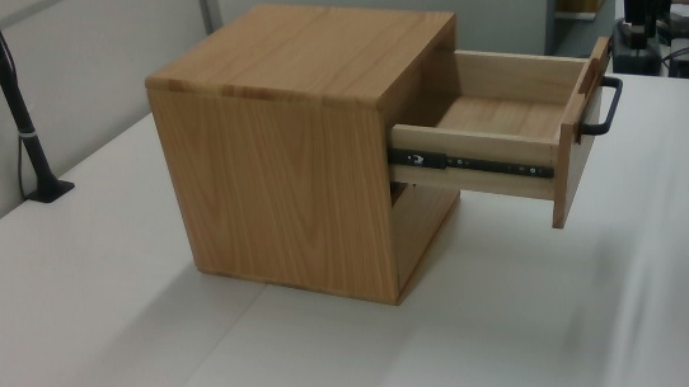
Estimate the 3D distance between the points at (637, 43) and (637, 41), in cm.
0.3
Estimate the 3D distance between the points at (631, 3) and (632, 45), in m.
0.071
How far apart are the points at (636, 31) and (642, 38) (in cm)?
1.5
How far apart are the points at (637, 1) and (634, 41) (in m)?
0.069
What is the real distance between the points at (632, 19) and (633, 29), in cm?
2.7
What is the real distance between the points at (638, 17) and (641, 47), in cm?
5.5
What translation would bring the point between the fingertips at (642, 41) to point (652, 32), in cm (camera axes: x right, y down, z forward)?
1.8, -1.6, 1.0
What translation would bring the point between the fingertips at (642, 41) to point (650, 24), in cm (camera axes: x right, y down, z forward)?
1.3, -2.5, 0.6
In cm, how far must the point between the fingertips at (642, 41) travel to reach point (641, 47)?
3.0
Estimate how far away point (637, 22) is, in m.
1.031
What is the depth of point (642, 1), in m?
1.002
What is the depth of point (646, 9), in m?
1.034
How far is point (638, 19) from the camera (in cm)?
102.6
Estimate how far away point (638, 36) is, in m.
1.056
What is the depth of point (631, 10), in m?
1.044
